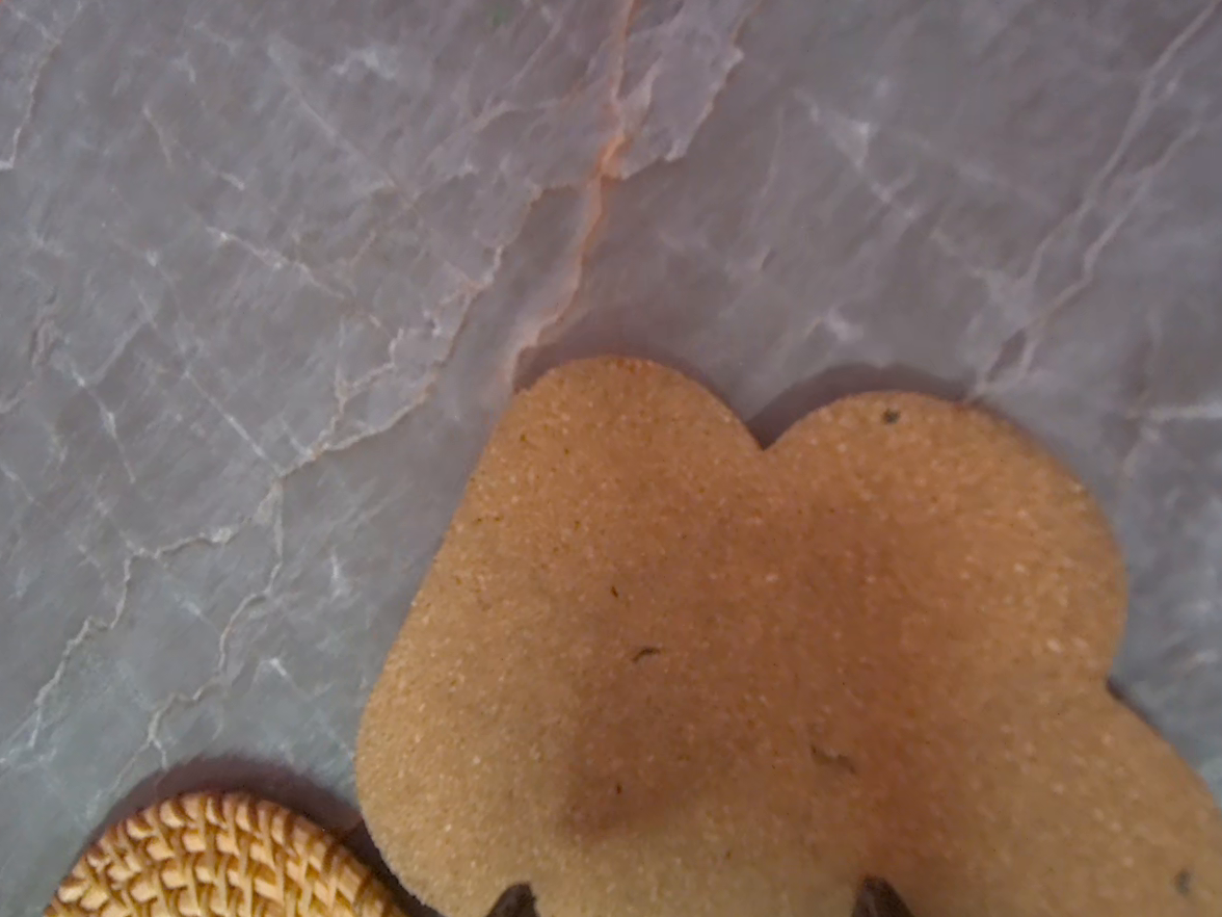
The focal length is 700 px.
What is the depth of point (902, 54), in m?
0.104
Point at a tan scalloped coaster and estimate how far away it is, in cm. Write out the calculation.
Location: (742, 681)
Opposite edges: (359, 768), (1180, 760)
Size in the image = √((1180 − 359)² + (768 − 760)²) = 821 px
Physical size ≈ 12.4 cm
Depth = focal length × physical size ÷ size in the image = 700 × 12.4 ÷ 821 = 10.6 cm
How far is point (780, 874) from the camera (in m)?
0.100
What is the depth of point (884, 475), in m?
0.098
